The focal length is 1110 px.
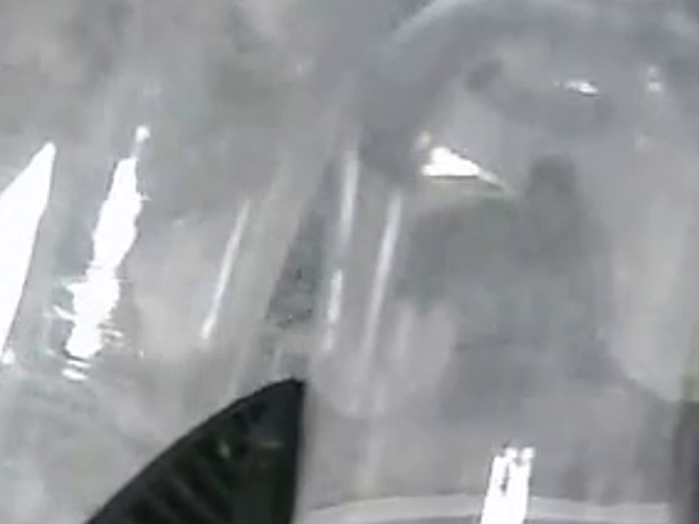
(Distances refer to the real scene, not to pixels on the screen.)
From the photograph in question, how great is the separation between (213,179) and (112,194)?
13 millimetres

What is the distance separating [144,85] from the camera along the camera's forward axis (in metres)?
0.133

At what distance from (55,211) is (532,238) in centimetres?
5.8

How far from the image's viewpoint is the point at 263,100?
0.131 metres

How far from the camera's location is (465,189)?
122 mm

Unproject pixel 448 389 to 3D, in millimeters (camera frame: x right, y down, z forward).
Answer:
(11, 14, 126)

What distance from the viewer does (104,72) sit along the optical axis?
0.133 m

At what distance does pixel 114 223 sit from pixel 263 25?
0.031 meters

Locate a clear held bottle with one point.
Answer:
[522,142]

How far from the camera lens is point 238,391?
14.5 cm

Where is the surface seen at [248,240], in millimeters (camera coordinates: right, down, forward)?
(-12, -3, 138)

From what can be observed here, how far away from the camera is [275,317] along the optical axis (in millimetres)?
139

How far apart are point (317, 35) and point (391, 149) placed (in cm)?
1.6

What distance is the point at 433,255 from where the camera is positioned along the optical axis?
0.125m

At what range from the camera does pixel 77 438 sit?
5.98 inches
